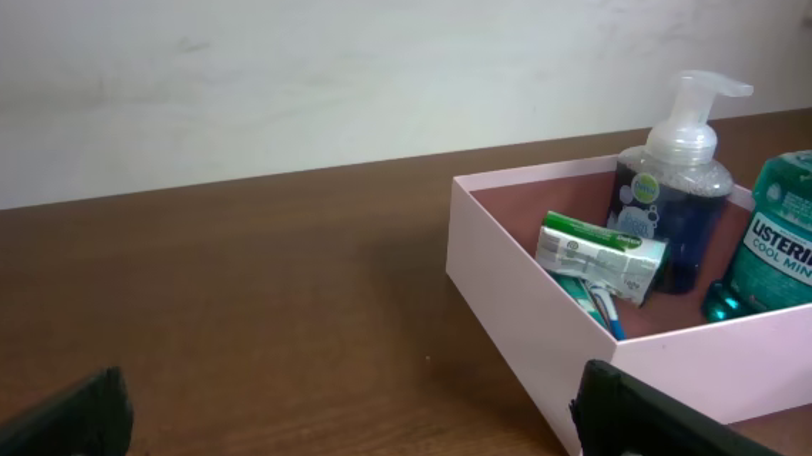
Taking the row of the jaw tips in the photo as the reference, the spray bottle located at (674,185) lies above it.
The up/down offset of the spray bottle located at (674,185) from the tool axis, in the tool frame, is 0.049 m down.
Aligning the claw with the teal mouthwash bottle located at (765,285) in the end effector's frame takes 0.253 m to the right and 0.086 m down.
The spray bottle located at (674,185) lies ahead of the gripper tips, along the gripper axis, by 0.243 m.
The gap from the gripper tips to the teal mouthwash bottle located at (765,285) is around 0.316 m.
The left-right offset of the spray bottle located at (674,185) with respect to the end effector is 0.231 m to the right.
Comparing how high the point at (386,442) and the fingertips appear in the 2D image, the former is lower.
